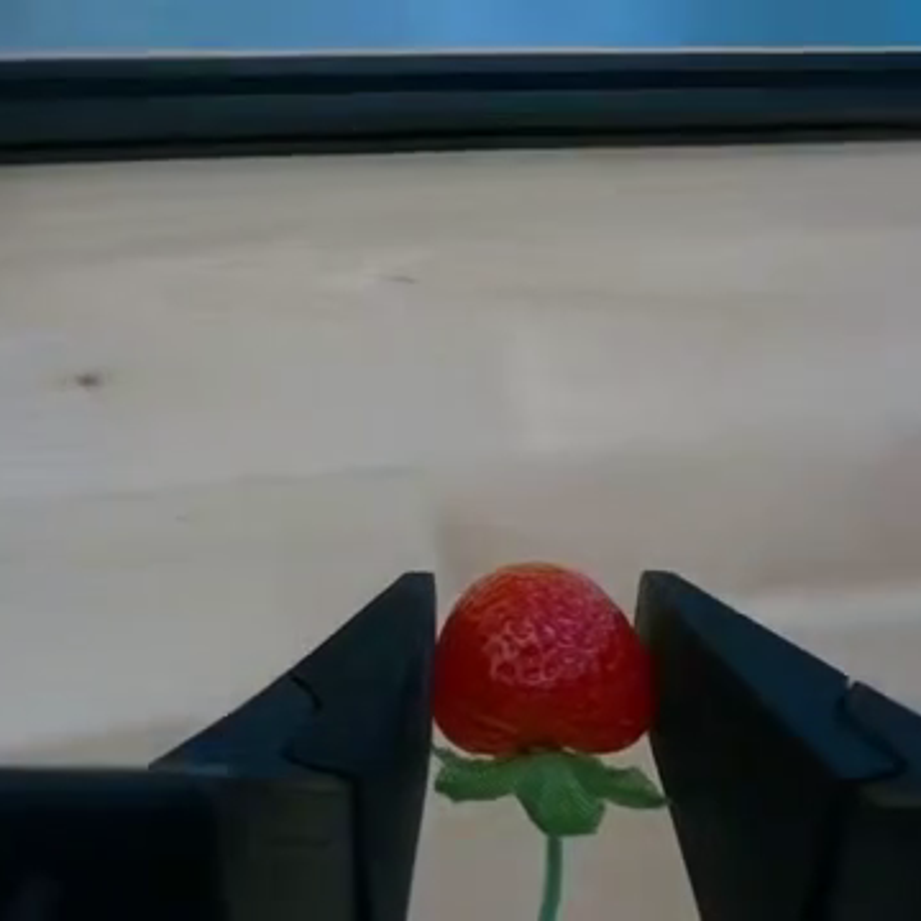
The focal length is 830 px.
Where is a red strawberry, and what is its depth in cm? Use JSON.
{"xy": [541, 653], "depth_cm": 9.0}
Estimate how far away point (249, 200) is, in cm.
24.5
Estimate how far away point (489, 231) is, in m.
0.255
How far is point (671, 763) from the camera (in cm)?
8.5
